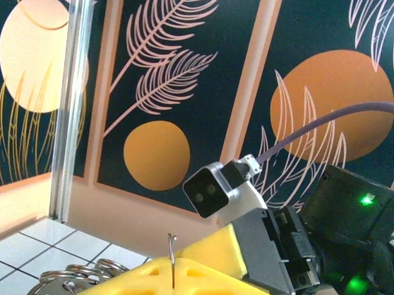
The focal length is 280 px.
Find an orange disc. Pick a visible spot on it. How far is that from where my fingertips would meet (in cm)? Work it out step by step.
Where the fingertips would meet: pixel (171, 272), depth ≈ 9.4 cm
Orange disc: pixel (156, 156), depth ≈ 70.6 cm
Ahead = object depth - fingertip depth = 70.6 - 9.4 = 61.2 cm
Right of the fingertips ≈ -2.9 cm
Down from the fingertips ≈ -7.1 cm
Distance = √(ahead² + right² + down²) = √(61.2² + (-2.9)² + (-7.1)²) = 61.7 cm
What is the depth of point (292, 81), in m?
0.582
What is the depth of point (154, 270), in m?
0.082
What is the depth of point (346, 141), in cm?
57.4
